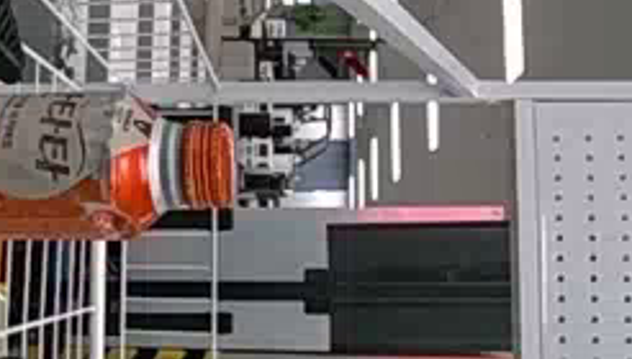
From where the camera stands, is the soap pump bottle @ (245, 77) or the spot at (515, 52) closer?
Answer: This image doesn't seem to have a soap pump bottle in it.
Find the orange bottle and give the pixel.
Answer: (39, 175)
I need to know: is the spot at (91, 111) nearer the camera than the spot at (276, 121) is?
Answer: yes
